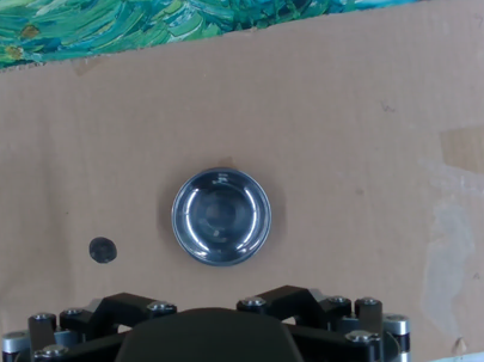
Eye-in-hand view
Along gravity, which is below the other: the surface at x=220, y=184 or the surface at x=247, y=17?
The surface at x=247, y=17.
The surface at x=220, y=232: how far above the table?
~19 mm.
